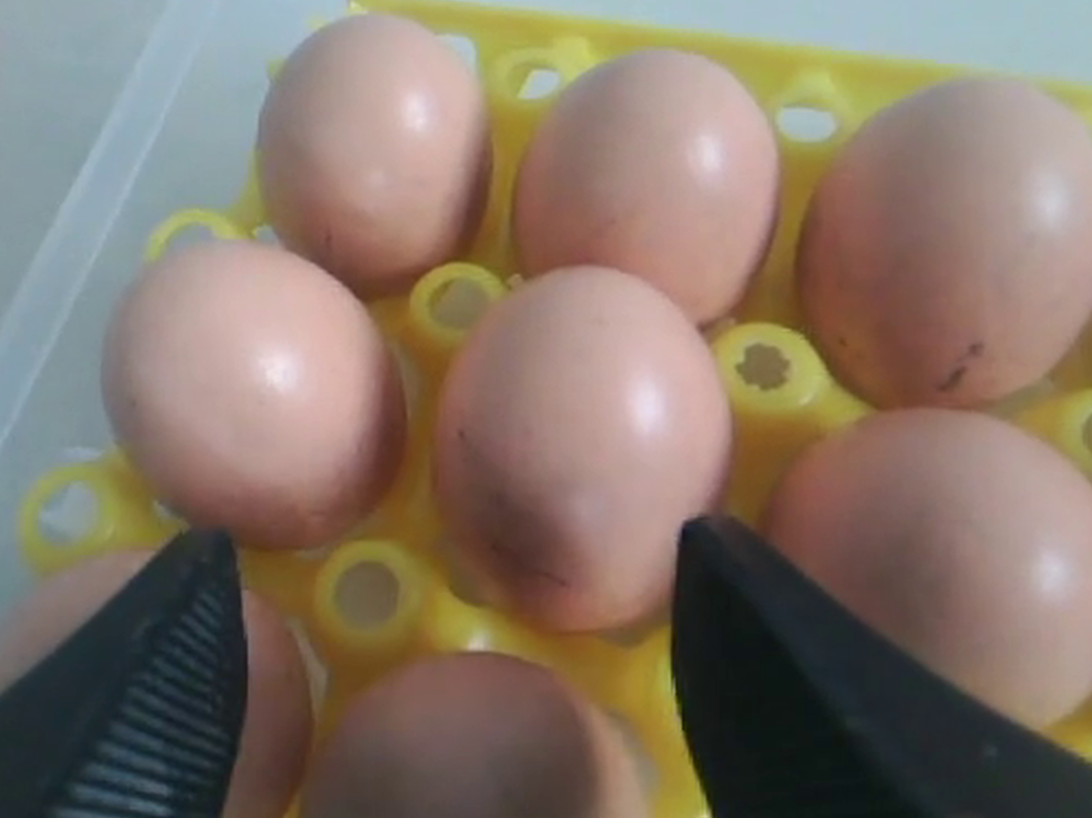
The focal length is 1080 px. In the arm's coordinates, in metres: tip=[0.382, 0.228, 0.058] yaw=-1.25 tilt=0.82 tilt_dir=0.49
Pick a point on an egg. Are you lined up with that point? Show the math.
Egg: at (481, 770)
Where the gripper would land, going straight down: (479, 634)
Offset right in the picture ~ 0.003 m
Offset up in the picture ~ -0.017 m
Picture right, in the arm's axes = (cos(yaw), sin(yaw)) = (cos(-1.25), sin(-1.25)) = (0.315, -0.949)
Picture up, in the arm's axes = (-sin(yaw), cos(yaw)) = (0.949, 0.315)
Move = offset right * picture right + offset up * picture up = 0.003 * (0.315, -0.949) + (-0.017) * (0.949, 0.315) = (-0.015, -0.008) m
New position = tip + move = (0.382, 0.228) + (-0.015, -0.008) = (0.367, 0.220) m
Distance to move = sqrt((-0.015)**2 + (-0.008)**2) = 0.017 m
Lined up (within 0.02 m)? 0.017 < 0.02, so yes
